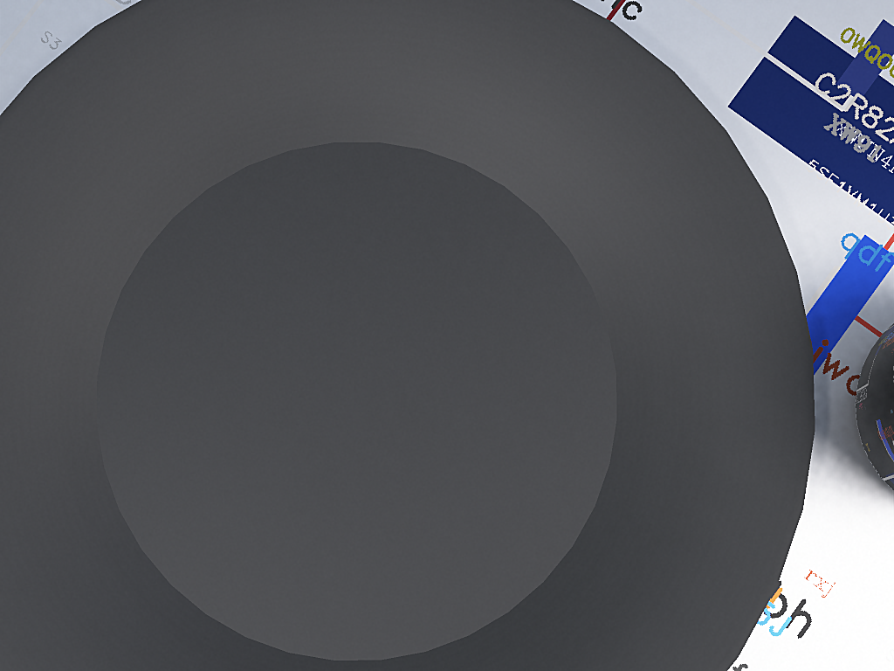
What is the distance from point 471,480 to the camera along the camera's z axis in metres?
0.685

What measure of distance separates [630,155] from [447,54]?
2.46 inches

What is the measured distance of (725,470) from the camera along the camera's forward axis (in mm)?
676

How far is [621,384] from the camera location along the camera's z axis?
2.258 ft

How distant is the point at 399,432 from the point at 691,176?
0.114 meters

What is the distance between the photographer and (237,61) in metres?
0.693

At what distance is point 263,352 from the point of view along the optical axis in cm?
69.0

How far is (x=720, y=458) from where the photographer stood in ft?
2.222

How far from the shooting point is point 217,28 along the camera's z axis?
0.691 meters

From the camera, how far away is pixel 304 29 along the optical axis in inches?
27.28

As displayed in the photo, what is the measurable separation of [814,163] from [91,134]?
21.7cm

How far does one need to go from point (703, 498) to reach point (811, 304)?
0.227ft

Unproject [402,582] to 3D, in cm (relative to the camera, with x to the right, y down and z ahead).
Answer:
(-1.3, 7.2, 68.1)

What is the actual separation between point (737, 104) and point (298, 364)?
154 mm

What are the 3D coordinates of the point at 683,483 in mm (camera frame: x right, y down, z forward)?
(69, 43, 678)

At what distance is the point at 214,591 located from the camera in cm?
68.1

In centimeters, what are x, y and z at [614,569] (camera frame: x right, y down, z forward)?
(4.9, 6.8, 67.8)

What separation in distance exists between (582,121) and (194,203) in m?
0.119
